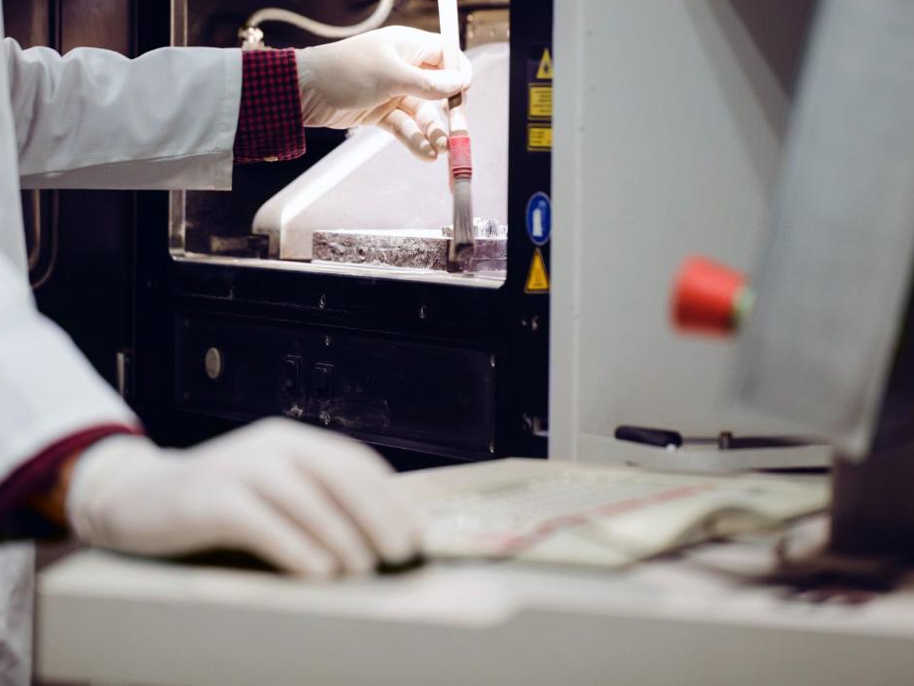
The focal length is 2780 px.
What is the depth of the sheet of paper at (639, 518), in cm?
187.6
